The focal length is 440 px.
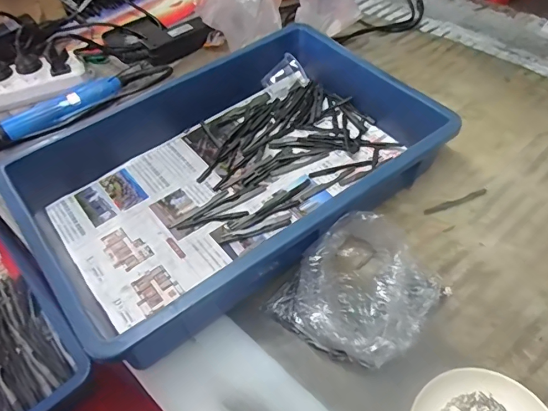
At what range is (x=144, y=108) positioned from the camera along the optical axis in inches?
21.35

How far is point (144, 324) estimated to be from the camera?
340mm

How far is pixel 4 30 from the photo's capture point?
709mm

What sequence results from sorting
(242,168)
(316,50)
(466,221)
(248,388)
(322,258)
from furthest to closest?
(316,50)
(242,168)
(466,221)
(322,258)
(248,388)

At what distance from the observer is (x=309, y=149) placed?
0.558m

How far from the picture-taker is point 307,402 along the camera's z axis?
376 millimetres

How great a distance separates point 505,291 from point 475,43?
44.2 centimetres

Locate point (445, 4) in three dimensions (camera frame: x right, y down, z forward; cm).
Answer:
(30.3, -35.5, 76.0)

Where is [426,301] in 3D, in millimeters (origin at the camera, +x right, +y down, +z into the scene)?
(142, 90, 402)

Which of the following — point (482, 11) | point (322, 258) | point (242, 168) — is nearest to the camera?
point (322, 258)

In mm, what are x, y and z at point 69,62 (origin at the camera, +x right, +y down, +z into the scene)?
(-307, -216, 682)

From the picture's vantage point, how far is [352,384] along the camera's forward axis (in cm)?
38.3

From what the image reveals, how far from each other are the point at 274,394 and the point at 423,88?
1.553ft

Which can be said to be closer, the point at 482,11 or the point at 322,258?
the point at 322,258

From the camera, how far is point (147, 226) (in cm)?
49.9

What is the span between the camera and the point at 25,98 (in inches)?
25.82

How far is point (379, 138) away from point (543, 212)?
0.693ft

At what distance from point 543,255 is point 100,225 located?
0.484 meters

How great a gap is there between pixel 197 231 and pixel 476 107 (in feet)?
1.368

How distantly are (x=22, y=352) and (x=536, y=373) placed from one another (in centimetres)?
56.2

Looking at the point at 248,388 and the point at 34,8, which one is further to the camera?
the point at 34,8

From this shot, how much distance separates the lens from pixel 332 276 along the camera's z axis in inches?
17.39

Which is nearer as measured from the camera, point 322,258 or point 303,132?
point 322,258
